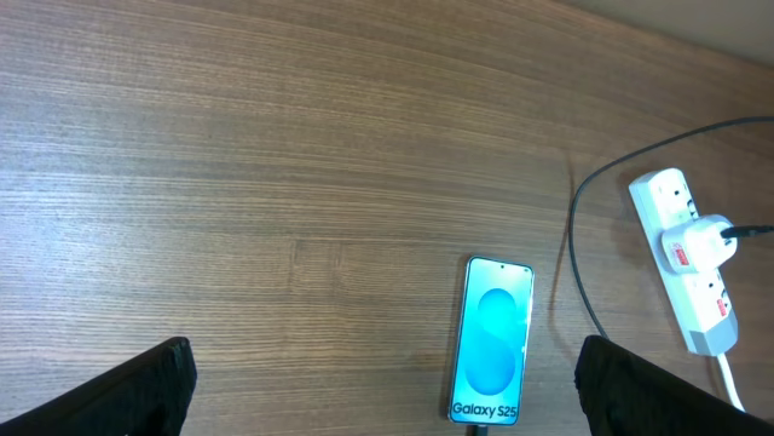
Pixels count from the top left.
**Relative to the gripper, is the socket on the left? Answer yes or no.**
no

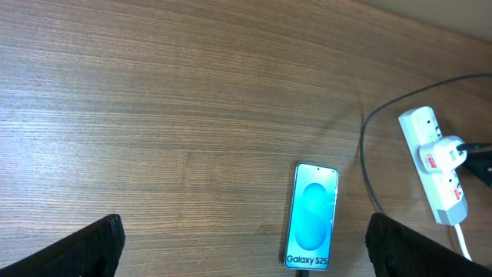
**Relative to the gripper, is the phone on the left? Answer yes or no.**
no

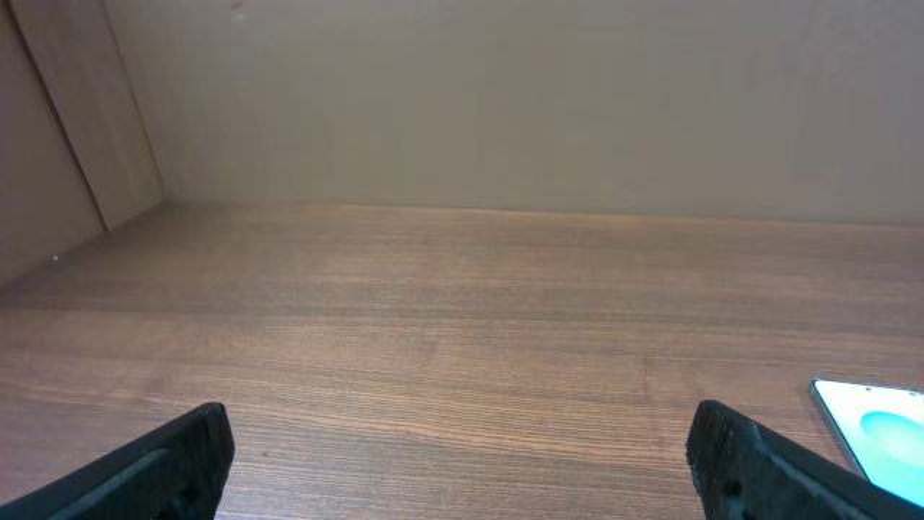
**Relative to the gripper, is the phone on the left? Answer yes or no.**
no

